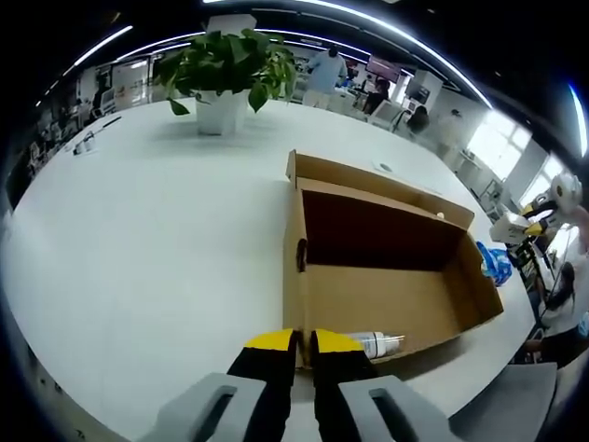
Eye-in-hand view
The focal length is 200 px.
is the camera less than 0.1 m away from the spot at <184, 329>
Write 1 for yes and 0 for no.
0
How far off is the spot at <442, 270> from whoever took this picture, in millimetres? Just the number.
272
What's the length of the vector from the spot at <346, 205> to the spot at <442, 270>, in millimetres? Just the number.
244
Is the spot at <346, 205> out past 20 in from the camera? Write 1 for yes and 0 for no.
0
